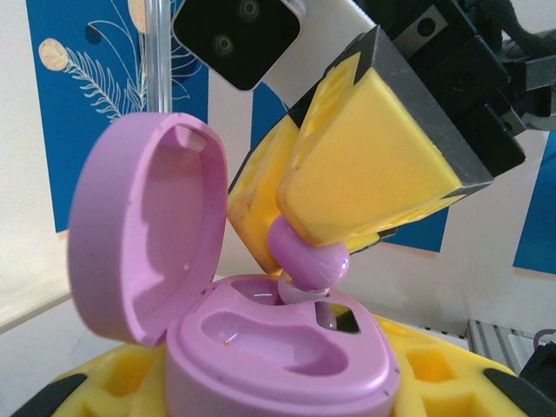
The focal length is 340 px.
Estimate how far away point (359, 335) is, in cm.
7.2
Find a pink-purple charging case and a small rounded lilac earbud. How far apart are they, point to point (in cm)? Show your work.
Pink-purple charging case: at (265, 373), depth ~ 5.8 cm
Small rounded lilac earbud: at (317, 269), depth ~ 7.5 cm
Gap in the image plane ~ 1.8 cm
Depth gap = 7.5 - 5.8 = 1.7 cm
Straight-line distance = sqrt(gap in the image plane**2 + depth gap**2) = sqrt(1.8**2 + 1.7**2) = 2.5 cm
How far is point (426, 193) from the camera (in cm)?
7.3
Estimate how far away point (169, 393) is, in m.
0.061
